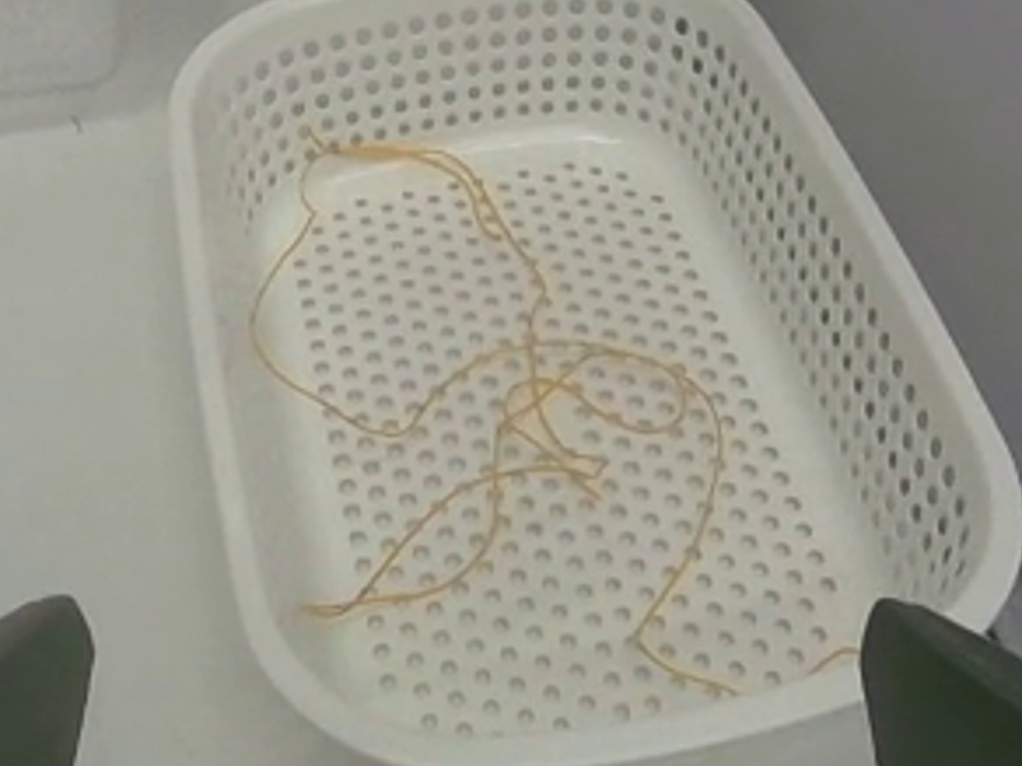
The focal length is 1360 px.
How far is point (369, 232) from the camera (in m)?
0.593
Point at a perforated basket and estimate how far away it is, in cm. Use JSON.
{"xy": [652, 152], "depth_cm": 61.2}
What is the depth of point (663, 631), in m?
0.470
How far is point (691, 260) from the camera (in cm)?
57.7
